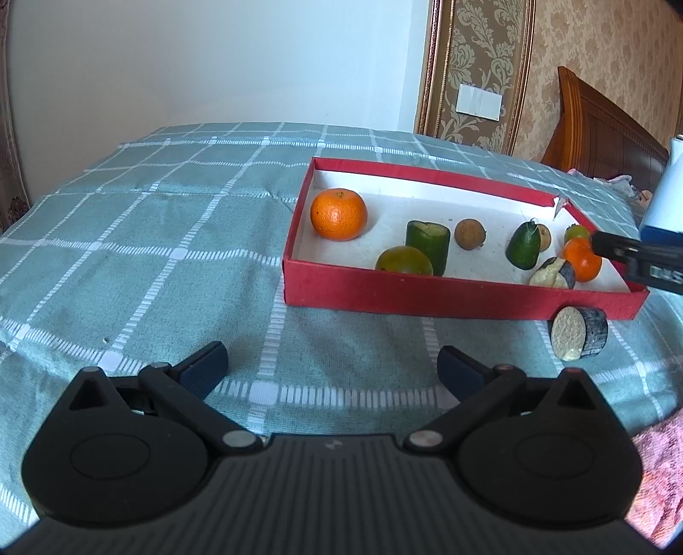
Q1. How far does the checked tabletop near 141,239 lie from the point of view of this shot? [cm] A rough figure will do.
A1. About 23 cm

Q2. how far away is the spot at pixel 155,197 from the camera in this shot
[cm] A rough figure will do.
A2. About 29 cm

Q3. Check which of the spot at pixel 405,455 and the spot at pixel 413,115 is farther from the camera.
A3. The spot at pixel 413,115

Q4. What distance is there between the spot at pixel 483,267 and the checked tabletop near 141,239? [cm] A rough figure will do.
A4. About 28 cm

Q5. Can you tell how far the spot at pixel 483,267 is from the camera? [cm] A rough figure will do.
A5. About 24 cm

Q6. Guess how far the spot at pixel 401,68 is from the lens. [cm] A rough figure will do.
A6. About 77 cm

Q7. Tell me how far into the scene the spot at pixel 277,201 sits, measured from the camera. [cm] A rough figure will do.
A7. About 30 cm

